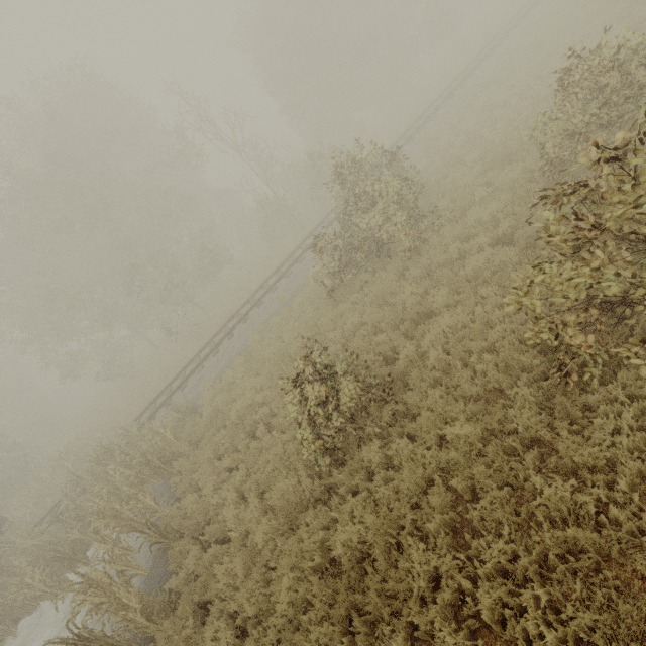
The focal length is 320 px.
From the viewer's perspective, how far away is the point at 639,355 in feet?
14.4

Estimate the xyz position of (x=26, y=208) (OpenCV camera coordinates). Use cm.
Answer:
(-1559, -603, 1700)

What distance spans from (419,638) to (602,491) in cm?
296

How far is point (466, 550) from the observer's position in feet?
14.7

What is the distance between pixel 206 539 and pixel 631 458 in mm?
8497

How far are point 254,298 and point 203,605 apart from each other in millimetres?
12735

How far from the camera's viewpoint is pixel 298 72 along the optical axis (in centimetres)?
2516

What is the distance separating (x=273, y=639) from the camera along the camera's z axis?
481 centimetres

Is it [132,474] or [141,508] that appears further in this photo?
[132,474]

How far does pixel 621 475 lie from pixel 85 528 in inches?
620

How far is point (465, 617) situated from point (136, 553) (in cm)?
992

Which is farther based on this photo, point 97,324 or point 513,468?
point 97,324

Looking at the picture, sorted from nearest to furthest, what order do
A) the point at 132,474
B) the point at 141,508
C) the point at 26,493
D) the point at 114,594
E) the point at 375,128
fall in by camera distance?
the point at 114,594
the point at 141,508
the point at 132,474
the point at 26,493
the point at 375,128

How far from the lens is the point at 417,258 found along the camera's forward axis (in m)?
9.99

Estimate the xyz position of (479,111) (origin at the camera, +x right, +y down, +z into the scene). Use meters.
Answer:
(7.23, -9.74, 14.88)

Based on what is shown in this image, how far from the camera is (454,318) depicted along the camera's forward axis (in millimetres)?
6758

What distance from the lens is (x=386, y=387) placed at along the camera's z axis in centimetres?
660

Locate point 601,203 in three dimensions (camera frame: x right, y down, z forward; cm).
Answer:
(350, -151, 407)

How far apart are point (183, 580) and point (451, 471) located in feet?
22.2

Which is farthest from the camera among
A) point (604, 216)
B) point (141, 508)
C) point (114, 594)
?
point (141, 508)

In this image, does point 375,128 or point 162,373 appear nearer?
point 162,373

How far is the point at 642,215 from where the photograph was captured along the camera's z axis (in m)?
3.56

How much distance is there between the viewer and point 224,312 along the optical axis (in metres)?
20.3
